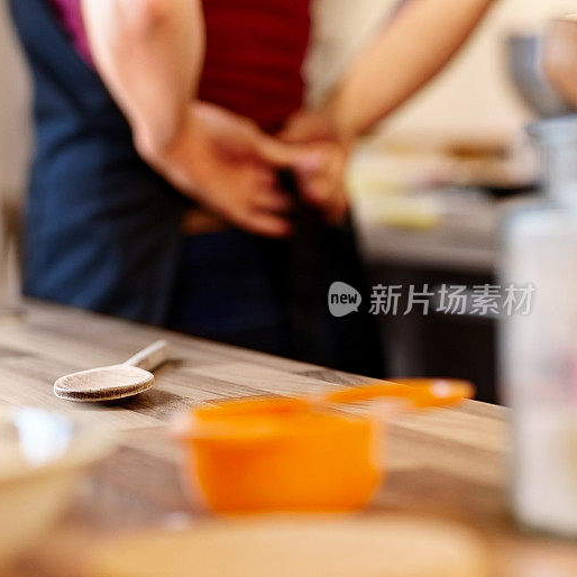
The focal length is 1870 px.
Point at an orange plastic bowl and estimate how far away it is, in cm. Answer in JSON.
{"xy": [280, 457], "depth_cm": 75.8}
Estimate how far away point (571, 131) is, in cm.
74.4
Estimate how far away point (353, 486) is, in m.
0.77
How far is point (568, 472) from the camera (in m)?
0.75
